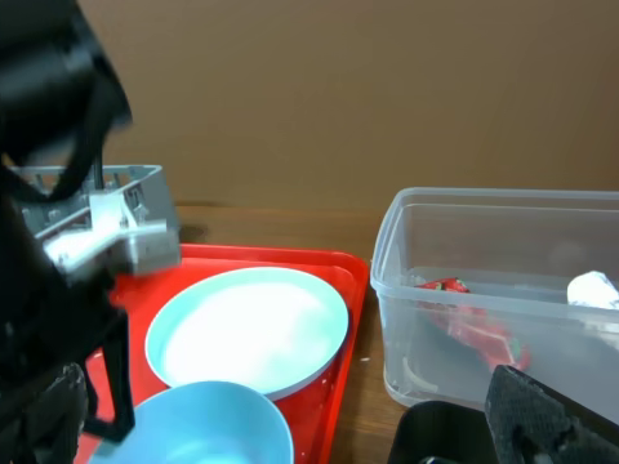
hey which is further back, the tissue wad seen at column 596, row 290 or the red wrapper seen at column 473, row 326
The tissue wad
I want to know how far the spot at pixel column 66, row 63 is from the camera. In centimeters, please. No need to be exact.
Approximately 17 centimeters
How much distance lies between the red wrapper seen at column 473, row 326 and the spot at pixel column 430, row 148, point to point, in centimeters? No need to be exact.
Approximately 35 centimeters
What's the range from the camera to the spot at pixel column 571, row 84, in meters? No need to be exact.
Approximately 0.49 meters
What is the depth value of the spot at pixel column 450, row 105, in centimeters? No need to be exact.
Approximately 53 centimeters
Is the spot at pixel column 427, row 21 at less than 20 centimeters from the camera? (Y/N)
N
